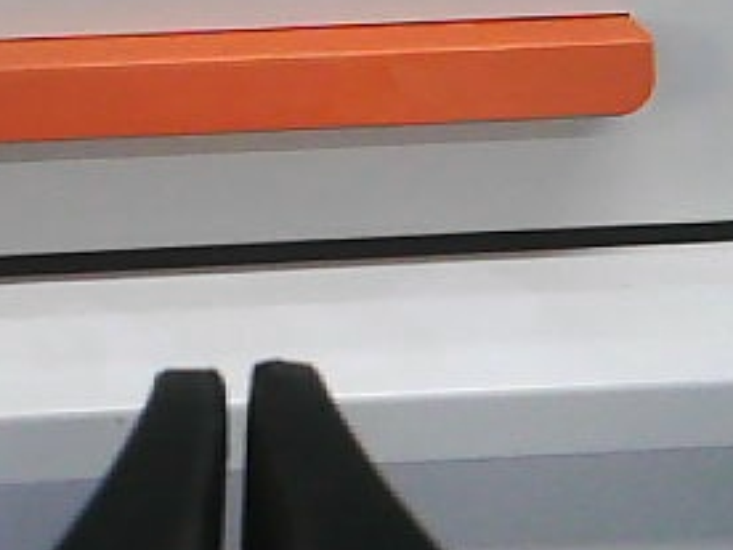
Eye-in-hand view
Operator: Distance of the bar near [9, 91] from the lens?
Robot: 332 mm
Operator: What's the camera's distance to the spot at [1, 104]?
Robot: 332 mm
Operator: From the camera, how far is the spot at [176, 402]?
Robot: 110 mm
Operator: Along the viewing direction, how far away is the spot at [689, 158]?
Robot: 394 mm
